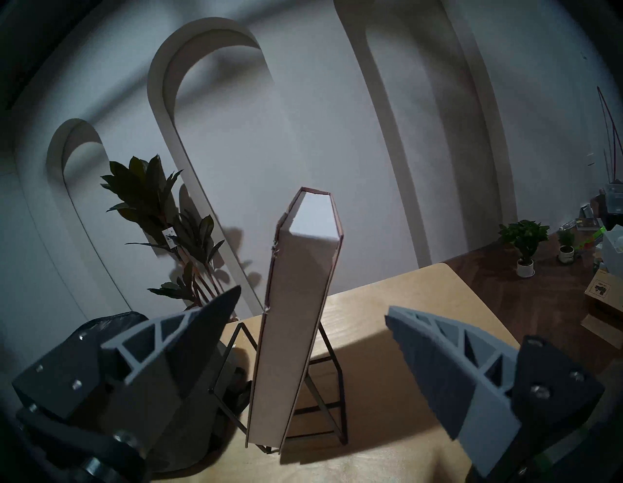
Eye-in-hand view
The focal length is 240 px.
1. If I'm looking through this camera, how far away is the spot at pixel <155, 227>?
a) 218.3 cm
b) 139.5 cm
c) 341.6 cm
b
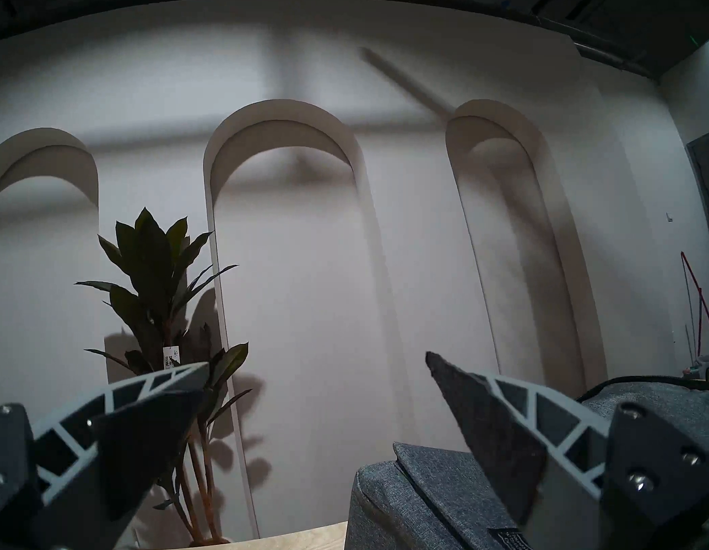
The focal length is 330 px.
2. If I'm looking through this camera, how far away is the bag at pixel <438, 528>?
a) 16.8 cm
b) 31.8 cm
a
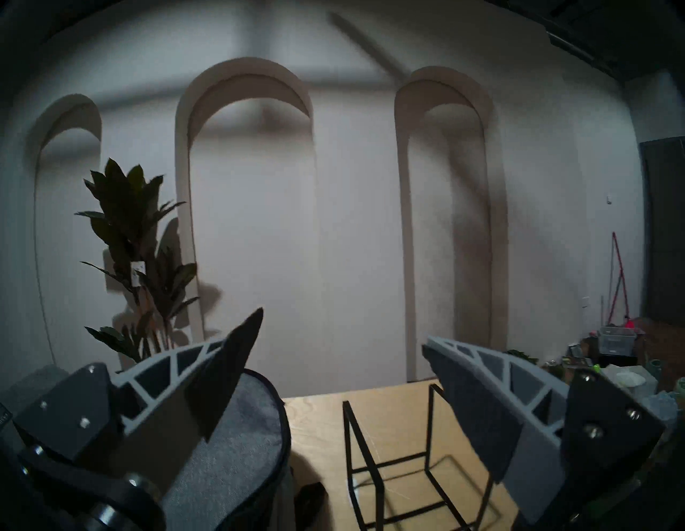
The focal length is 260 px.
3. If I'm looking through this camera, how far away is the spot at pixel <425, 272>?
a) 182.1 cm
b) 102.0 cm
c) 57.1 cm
a
